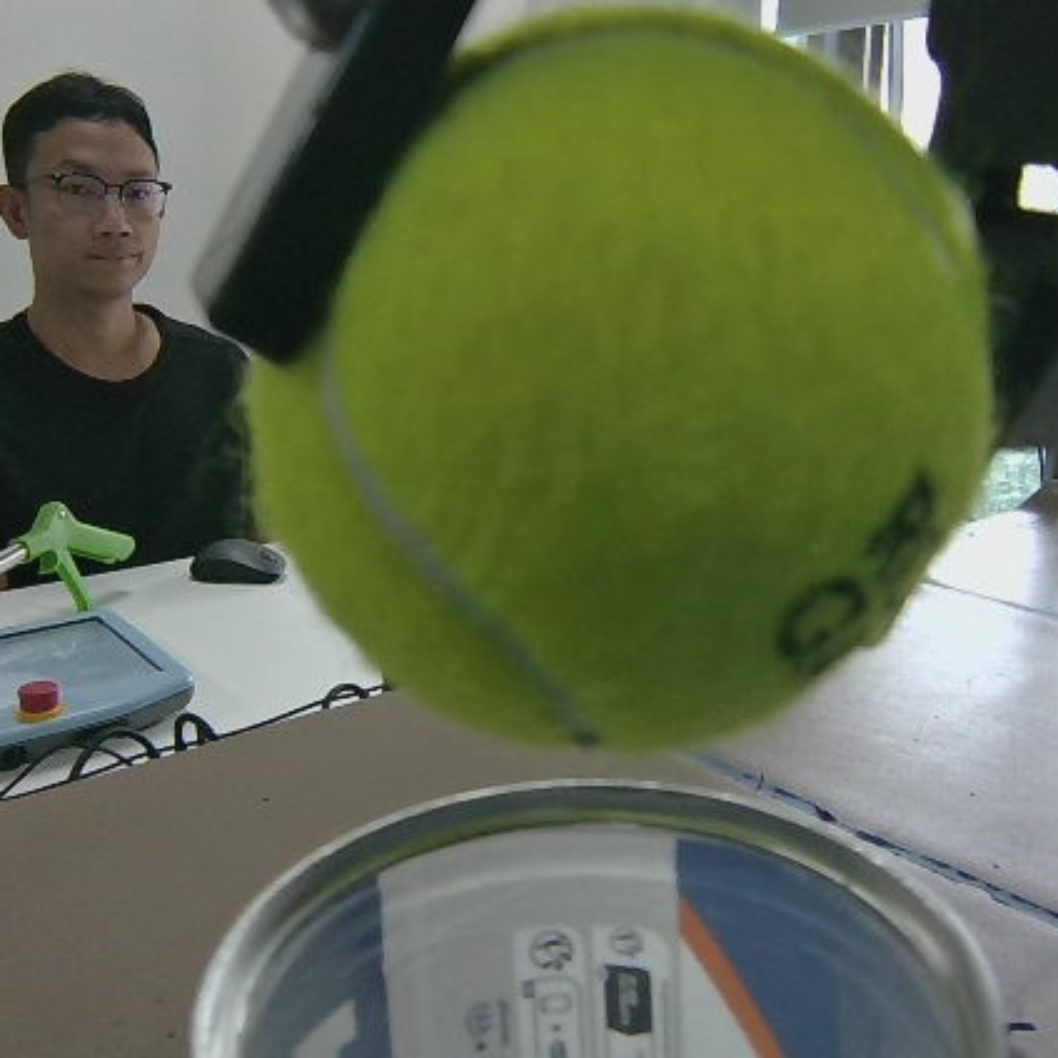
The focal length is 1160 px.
**Question:** If motion from the ball at (x=627, y=440)'s position to the mouse at (x=233, y=560)'s position continued one more equal step, would it end up to the left or right of the mouse at (x=233, y=560)?
**Answer:** left

**Question:** The mouse at (x=233, y=560) is not as close as the ball at (x=627, y=440) to which side edge of the photo, right or left?
**Answer:** right

**Question:** Sorting objects by depth in ascending order, with depth measured from the camera, which comes last, the ball at (x=627, y=440) or the mouse at (x=233, y=560)?
**Answer:** the mouse

